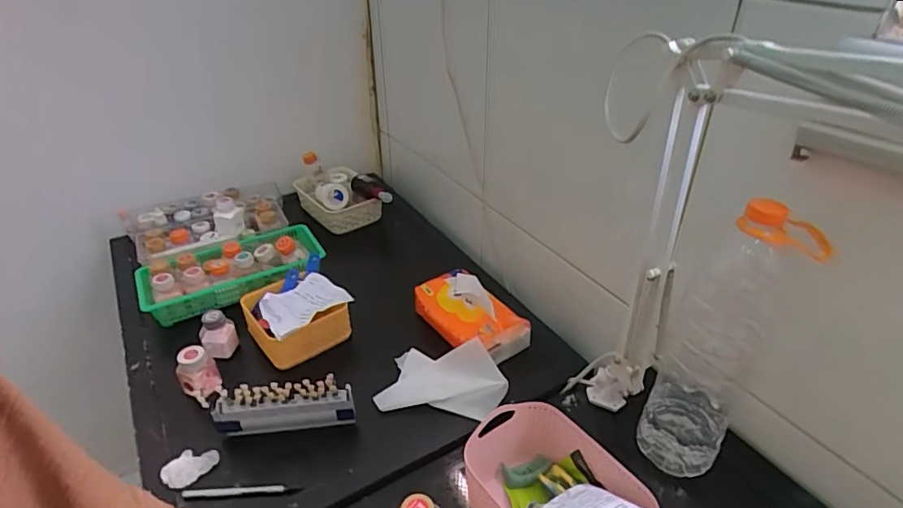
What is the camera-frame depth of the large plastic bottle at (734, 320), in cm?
52.7
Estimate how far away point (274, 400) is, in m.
0.659
